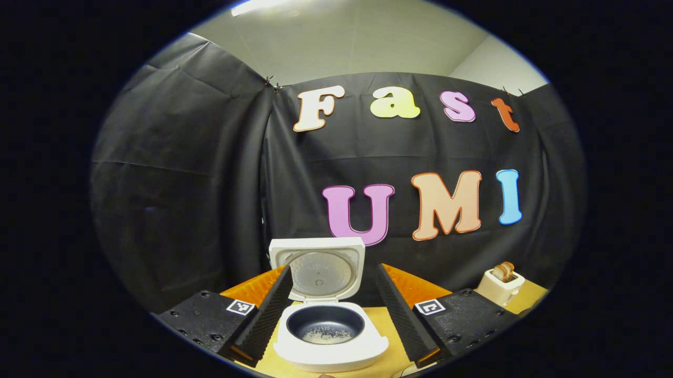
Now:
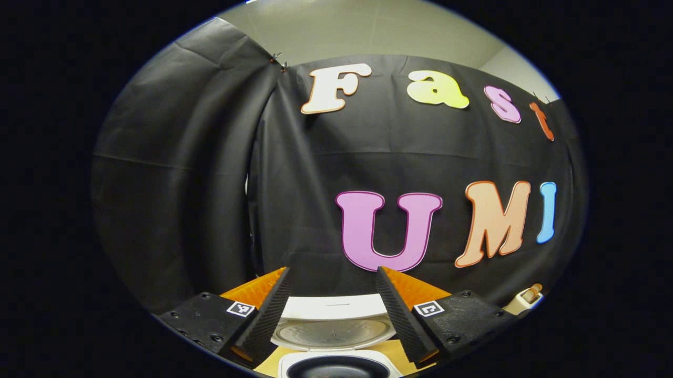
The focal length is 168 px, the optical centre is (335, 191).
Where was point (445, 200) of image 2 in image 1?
[397, 188]
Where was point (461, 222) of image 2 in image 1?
[413, 204]
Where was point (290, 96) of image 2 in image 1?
[284, 115]
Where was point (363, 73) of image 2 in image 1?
[338, 95]
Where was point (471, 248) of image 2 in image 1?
[424, 224]
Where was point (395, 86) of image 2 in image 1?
[362, 104]
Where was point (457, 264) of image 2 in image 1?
[415, 238]
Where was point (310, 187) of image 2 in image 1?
[304, 185]
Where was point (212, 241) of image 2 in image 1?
[237, 225]
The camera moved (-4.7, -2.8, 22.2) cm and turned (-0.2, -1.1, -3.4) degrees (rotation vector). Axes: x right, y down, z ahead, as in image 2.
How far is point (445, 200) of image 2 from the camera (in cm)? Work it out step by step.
In image 1: (397, 188)
Lens distortion: too large to triangulate
Estimated depth ≈ 39.0 cm
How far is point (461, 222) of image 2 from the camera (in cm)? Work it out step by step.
In image 1: (413, 204)
Lens distortion: too large to triangulate
Estimated depth ≈ 36.7 cm
